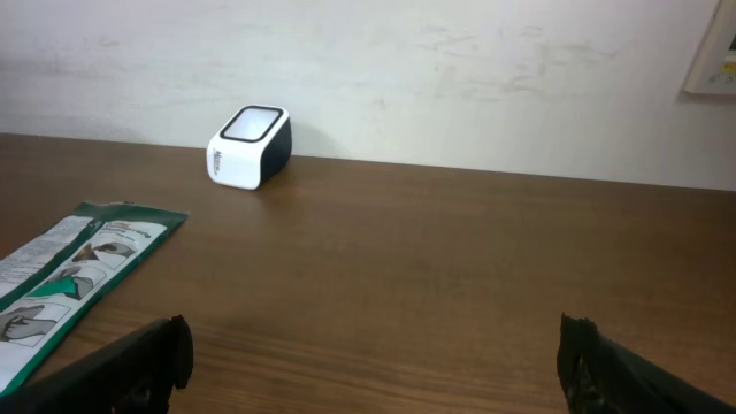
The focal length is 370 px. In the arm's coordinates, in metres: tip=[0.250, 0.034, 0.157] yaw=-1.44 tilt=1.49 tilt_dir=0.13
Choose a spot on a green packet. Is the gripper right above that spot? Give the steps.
Green packet: at (70, 266)
Where the gripper would land: below the image
Offset right in the image ≈ -0.281 m
Offset up in the image ≈ 0.211 m
Image right, in the arm's axes = (cos(yaw), sin(yaw)) = (cos(-1.44), sin(-1.44)) = (0.130, -0.991)
Image up, in the arm's axes = (-sin(yaw), cos(yaw)) = (0.991, 0.130)
Move = offset right · image right + offset up · image up = -0.281 · (0.130, -0.991) + 0.211 · (0.991, 0.130) = (0.173, 0.306) m
Target = tip + move = (0.250, 0.034) + (0.173, 0.306) = (0.423, 0.340) m
Length of the move = √(0.173² + 0.306²) = 0.352 m
Lined up (within 0.02 m)? 0.352 ≥ 0.02, so no
